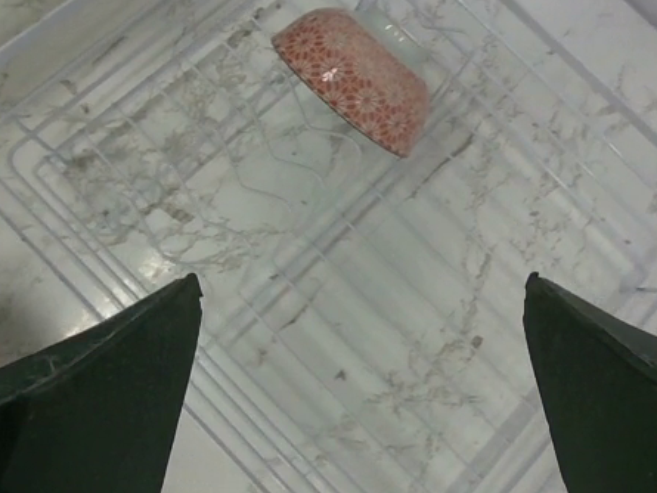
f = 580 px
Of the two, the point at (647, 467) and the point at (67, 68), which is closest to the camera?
The point at (647, 467)
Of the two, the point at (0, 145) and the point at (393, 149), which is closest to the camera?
The point at (393, 149)
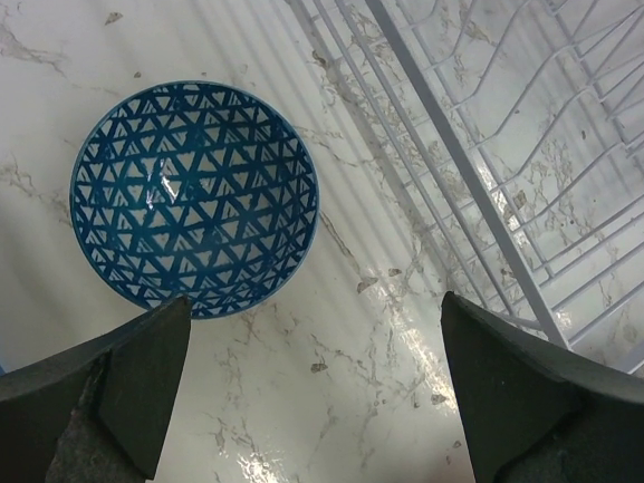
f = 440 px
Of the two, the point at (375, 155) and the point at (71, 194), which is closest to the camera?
The point at (71, 194)
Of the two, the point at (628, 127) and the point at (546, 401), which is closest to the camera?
The point at (546, 401)
